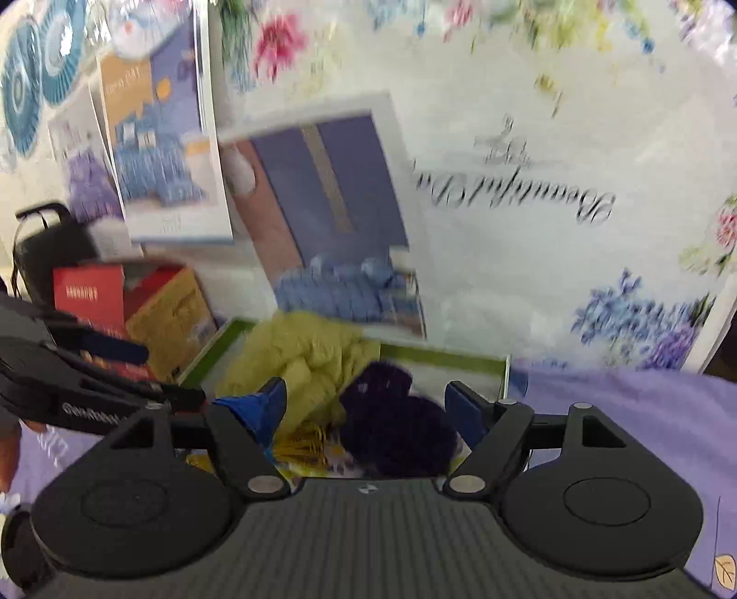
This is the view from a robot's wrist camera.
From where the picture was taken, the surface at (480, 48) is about 17.4 cm away.
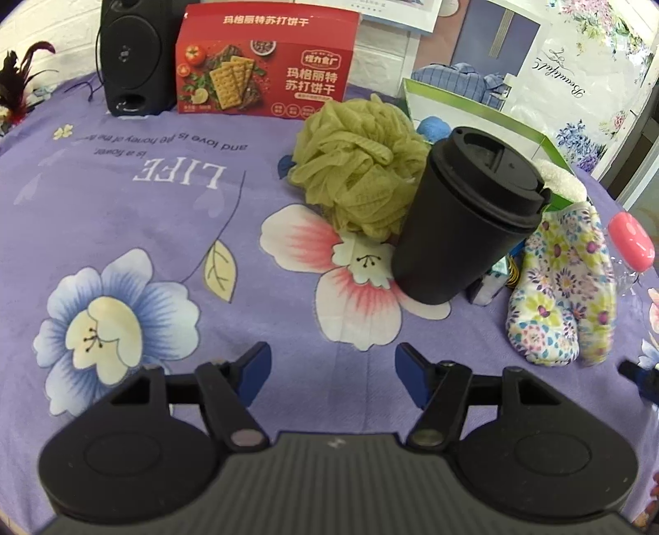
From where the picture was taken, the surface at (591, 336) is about 21.2 cm away.
